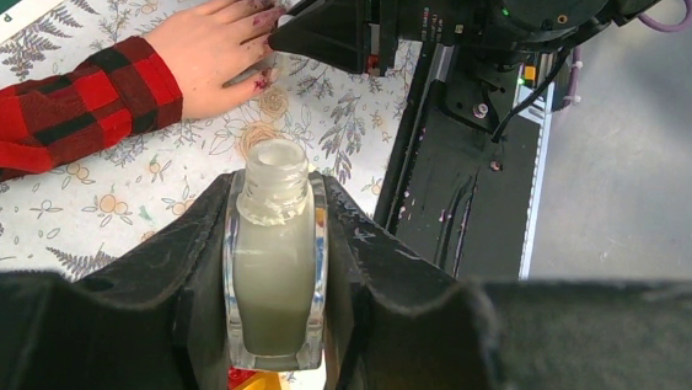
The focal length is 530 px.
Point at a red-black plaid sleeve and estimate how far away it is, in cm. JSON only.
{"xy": [16, 132], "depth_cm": 33.5}
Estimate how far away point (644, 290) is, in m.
0.034
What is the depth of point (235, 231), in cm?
11.0
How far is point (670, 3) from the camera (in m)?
0.659
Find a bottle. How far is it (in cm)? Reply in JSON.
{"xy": [277, 207], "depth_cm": 10.7}
